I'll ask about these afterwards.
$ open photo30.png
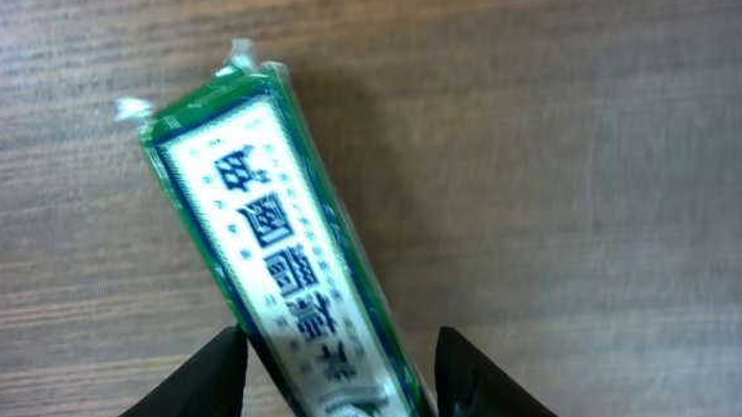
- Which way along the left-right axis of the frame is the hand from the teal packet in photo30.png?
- right
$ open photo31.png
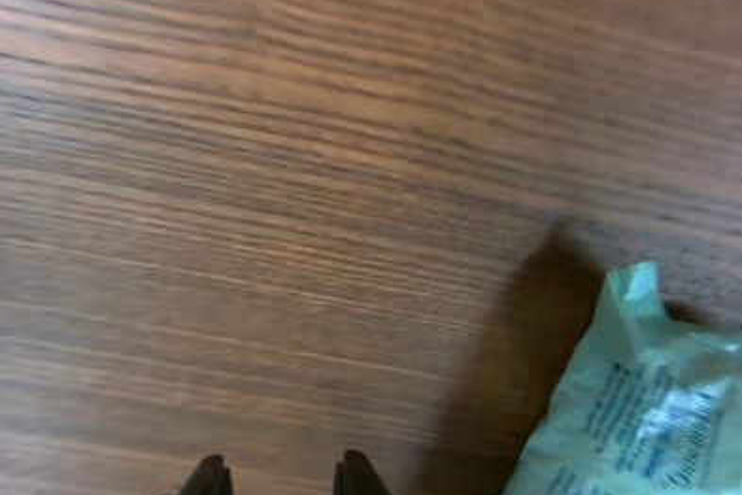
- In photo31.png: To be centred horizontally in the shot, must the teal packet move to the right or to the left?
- left
